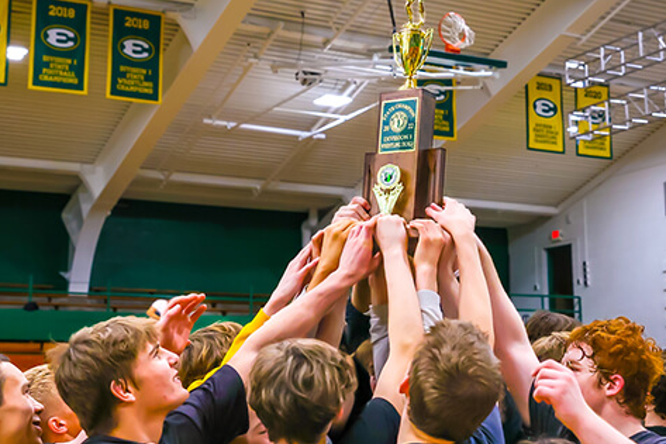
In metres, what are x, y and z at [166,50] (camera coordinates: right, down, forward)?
(-2.46, -2.55, 12.40)

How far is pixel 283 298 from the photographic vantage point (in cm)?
266

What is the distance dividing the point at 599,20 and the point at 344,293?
12.2 meters

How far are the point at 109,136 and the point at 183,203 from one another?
402 cm

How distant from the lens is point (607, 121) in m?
13.3

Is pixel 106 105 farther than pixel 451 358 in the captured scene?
Yes

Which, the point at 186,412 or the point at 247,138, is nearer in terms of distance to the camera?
the point at 186,412

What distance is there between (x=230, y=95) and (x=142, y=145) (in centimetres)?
164

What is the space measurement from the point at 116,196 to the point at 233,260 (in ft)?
13.0

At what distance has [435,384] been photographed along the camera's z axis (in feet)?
6.20

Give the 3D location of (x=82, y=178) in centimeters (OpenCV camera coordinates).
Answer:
(-458, -80, 1522)

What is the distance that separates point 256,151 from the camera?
16081 mm

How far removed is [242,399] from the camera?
225 centimetres

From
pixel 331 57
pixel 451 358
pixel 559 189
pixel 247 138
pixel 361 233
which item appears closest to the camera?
pixel 451 358

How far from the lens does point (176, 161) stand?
15.8m

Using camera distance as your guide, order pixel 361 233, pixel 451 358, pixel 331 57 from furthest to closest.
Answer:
pixel 331 57, pixel 361 233, pixel 451 358

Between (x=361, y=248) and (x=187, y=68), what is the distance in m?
9.96

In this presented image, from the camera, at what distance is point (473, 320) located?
90.6 inches

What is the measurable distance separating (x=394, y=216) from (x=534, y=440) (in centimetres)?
84

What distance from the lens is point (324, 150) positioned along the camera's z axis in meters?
16.2

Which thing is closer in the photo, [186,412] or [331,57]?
[186,412]

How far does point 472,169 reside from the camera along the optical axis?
17.5 metres

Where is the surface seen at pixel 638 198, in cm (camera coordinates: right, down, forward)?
(641, -50, 1801)
